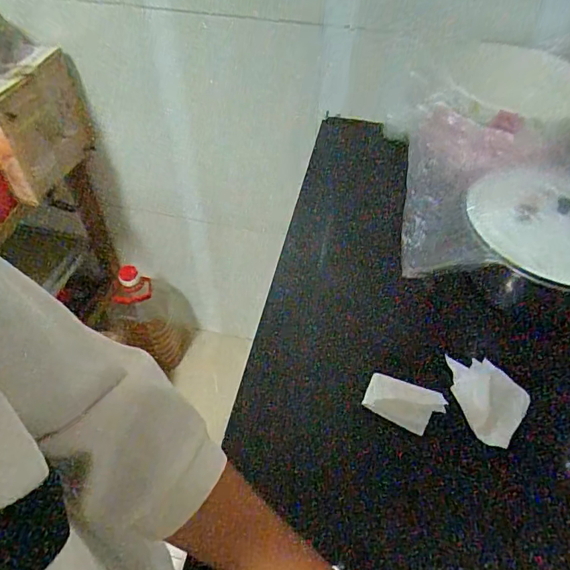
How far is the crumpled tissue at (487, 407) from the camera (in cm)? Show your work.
Edge pixels: (445, 357), (521, 423)
Actual size ≈ 10.0 cm
Apparent size = √((521 - 445)² + (423 - 357)²) = 101 px
Focal length ≈ 480 px
Depth = focal length · actual size / apparent size = 480 · 10.0 / 101 = 47.5 cm
